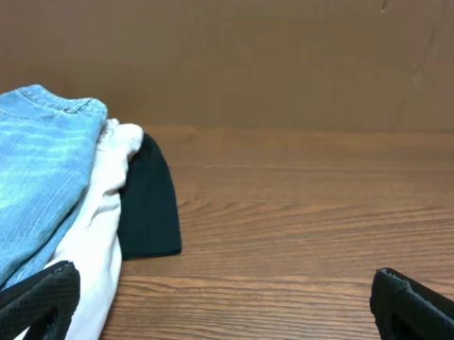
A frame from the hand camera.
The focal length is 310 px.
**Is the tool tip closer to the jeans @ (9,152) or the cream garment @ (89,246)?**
cream garment

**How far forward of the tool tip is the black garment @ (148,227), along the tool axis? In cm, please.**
20.6

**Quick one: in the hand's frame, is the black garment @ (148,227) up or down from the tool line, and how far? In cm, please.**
13.3 down

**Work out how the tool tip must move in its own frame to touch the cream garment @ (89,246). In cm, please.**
12.3 left, 10.7 down and 14.4 forward

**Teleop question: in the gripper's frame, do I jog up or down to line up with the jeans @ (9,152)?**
down

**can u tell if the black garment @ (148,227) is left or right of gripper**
left

